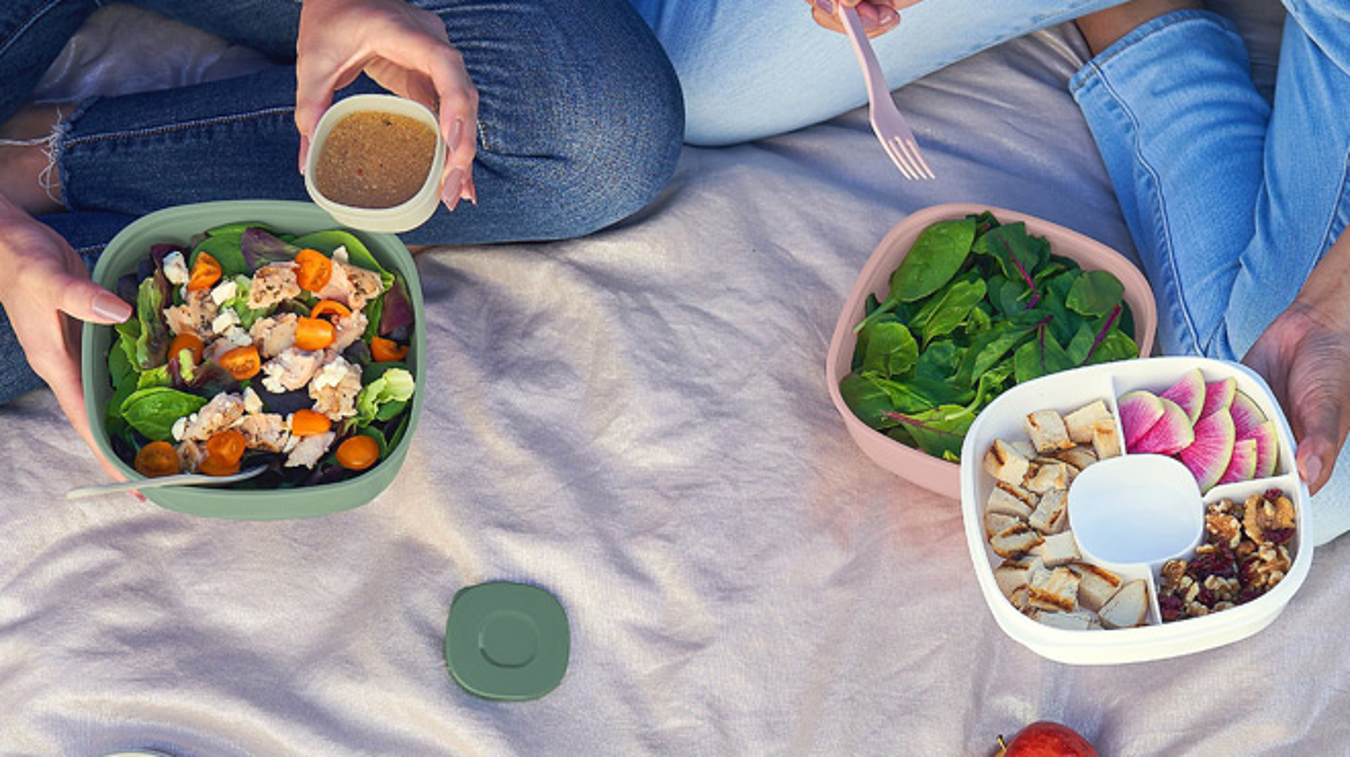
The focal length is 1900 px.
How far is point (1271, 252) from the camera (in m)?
1.17
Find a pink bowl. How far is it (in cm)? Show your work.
Pixel: (878, 285)
Edge pixels: (837, 404), (1099, 244)
Apparent size = √((1099 - 837)² + (404 - 244)²) = 307 px
Actual size ≈ 19.0 cm
Depth = focal length · actual size / apparent size = 1900 · 19.0 / 307 = 117.6 cm
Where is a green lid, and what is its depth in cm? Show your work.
Pixel: (506, 641)
Edge pixels: (451, 618), (565, 665)
Apparent size = √((565 - 451)² + (665 - 618)²) = 123 px
Actual size ≈ 7.4 cm
Depth = focal length · actual size / apparent size = 1900 · 7.4 / 123 = 114.3 cm
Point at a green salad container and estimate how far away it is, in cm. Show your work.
Pixel: (181, 234)
Edge pixels: (168, 209), (332, 512)
Apparent size = √((332 - 168)² + (512 - 209)²) = 345 px
Actual size ≈ 19.6 cm
Depth = focal length · actual size / apparent size = 1900 · 19.6 / 345 = 107.9 cm
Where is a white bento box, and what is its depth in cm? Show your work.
Pixel: (1134, 514)
Edge pixels: (966, 518), (1306, 506)
Apparent size = √((1306 - 966)² + (518 - 506)²) = 340 px
Actual size ≈ 17.7 cm
Depth = focal length · actual size / apparent size = 1900 · 17.7 / 340 = 98.9 cm
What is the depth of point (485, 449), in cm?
119.9
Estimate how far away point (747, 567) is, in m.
1.16
